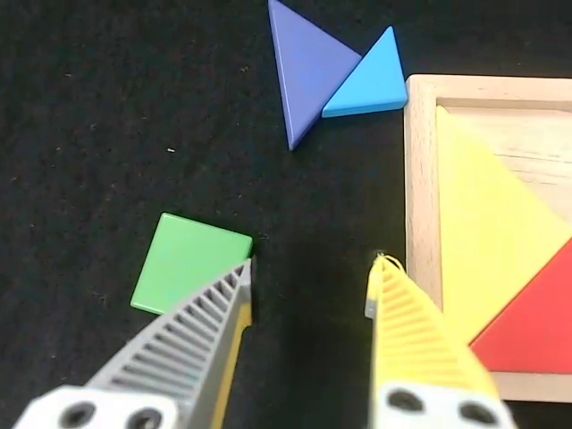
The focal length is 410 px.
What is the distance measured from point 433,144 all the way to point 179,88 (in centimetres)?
10.6

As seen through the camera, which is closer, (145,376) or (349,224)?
(145,376)

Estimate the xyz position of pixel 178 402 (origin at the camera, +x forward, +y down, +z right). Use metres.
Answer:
(0.076, 0.036, -0.018)

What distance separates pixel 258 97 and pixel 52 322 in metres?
0.118

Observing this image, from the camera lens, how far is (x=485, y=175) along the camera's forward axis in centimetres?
15.9

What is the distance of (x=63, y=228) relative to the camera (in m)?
0.159

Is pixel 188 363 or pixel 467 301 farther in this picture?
pixel 467 301

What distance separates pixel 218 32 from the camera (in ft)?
0.583

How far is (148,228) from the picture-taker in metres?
0.159

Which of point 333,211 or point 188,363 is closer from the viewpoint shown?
point 188,363

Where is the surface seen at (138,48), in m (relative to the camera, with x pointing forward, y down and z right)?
(0.176, -0.069, -0.059)

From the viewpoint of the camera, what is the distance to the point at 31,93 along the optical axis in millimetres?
172

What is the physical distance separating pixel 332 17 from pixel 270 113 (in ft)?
0.172

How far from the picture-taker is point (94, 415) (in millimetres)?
69

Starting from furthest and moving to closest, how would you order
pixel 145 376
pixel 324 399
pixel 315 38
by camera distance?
1. pixel 315 38
2. pixel 324 399
3. pixel 145 376

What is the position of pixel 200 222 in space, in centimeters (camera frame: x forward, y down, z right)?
(15.9, 0.5, -3.0)

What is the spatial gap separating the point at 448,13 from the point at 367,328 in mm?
139

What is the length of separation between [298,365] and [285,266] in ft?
0.118

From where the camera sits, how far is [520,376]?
0.143m

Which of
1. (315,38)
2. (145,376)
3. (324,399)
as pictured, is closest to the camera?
(145,376)

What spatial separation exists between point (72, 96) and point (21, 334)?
0.315 feet

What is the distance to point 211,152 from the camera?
16.6cm

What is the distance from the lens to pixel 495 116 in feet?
0.542
